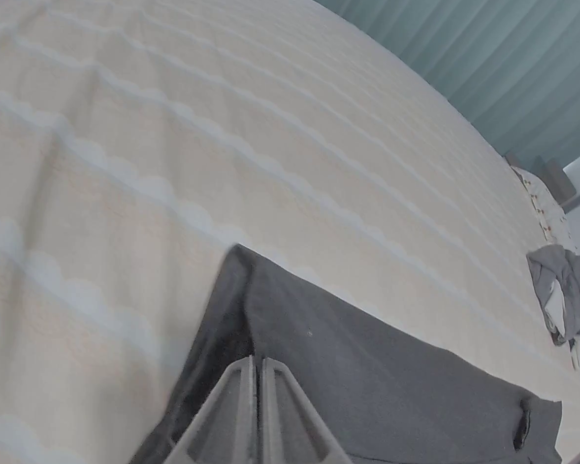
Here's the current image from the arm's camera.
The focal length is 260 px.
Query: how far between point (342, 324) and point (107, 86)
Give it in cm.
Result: The distance is about 25.5 centimetres.
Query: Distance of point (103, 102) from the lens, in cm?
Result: 15.2 centimetres, roughly.
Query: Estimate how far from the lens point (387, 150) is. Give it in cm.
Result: That's 33.1 centimetres.
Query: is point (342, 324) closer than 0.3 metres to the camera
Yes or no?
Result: yes
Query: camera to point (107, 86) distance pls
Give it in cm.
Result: 16.0 centimetres, roughly.
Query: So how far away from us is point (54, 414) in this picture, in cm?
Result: 6.7 centimetres.
